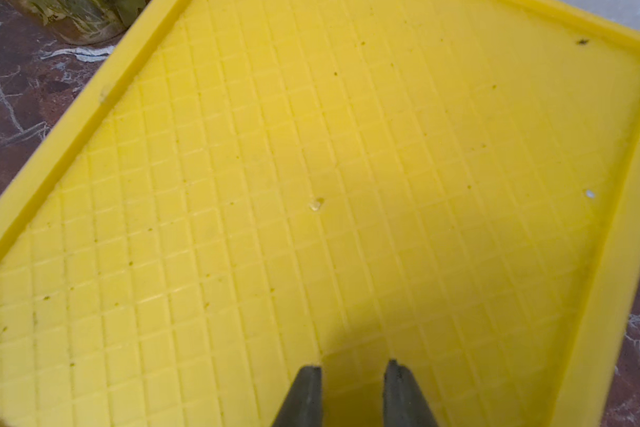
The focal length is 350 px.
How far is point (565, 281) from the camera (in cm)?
10.6
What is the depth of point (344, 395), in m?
0.10
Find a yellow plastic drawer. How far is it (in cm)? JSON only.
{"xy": [349, 170], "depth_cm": 12.1}
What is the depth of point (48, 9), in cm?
36.4
